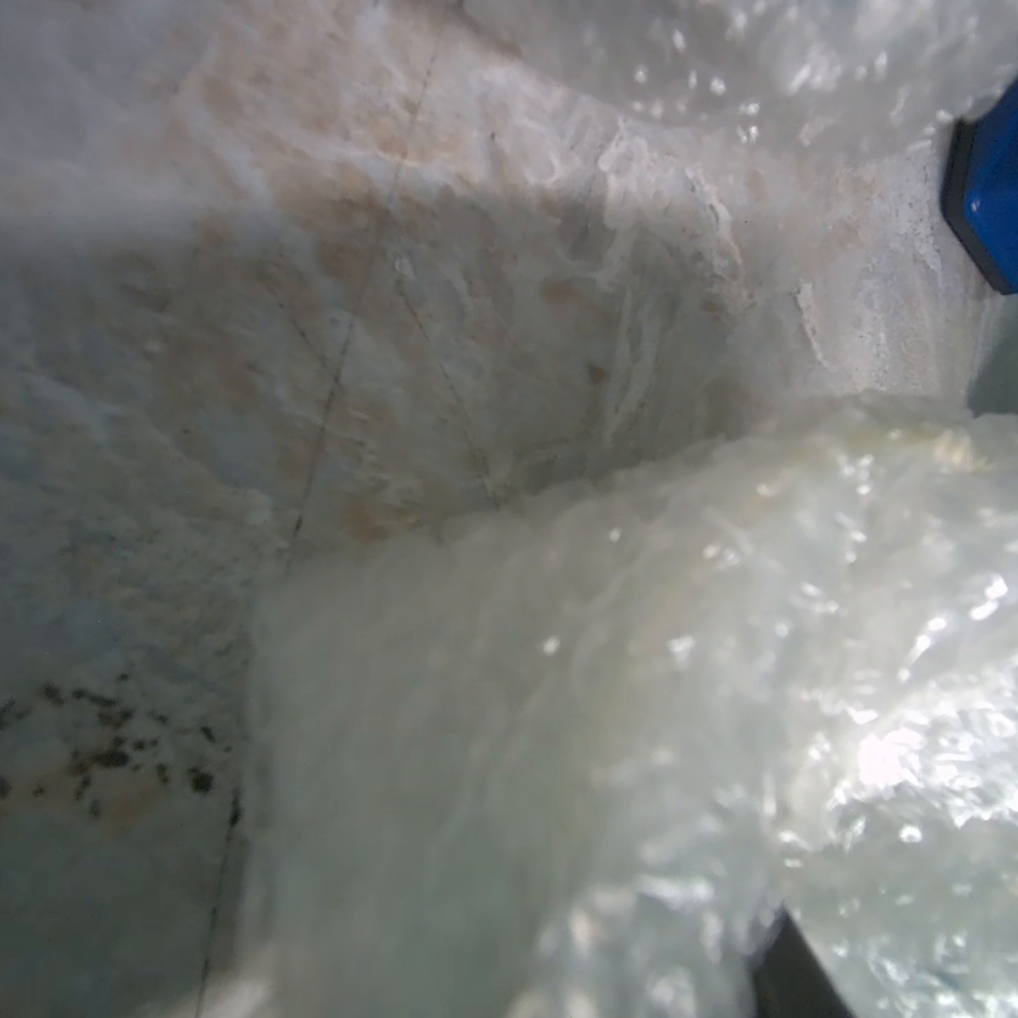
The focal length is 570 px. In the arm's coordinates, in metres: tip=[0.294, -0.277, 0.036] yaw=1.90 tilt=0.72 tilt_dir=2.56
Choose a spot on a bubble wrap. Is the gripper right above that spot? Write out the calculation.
Bubble wrap: pixel (908, 553)
Where the gripper would land: (510, 769)
Error right in the image: about 0.023 m
Error up in the image: about 0.047 m
Image right, in the arm's axes = (cos(yaw), sin(yaw)) = (cos(1.90), sin(1.90)) = (-0.323, 0.946)
Image up, in the arm's axes = (-sin(yaw), cos(yaw)) = (-0.946, -0.323)
Move = error right * image right + error up * image up = 0.023 * (-0.323, 0.946) + 0.047 * (-0.946, -0.323) = (-0.052, 0.007) m
New position = tip + move = (0.294, -0.277) + (-0.052, 0.007) = (0.242, -0.270) m
Distance to move = sqrt((-0.052)^2 + 0.007^2) = 0.052 m
Lined up (within 0.02 m)? 0.052 >= 0.02, so no
